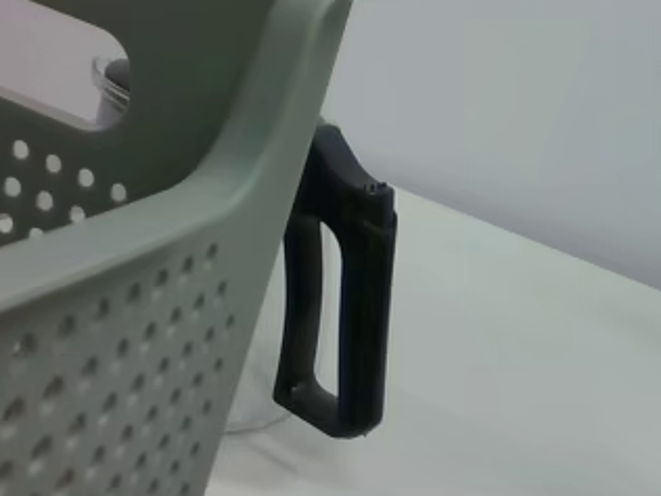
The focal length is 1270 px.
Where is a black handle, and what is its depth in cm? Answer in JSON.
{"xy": [342, 199], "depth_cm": 43.5}
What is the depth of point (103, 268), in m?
0.17
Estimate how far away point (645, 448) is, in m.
0.59
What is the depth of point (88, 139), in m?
0.33
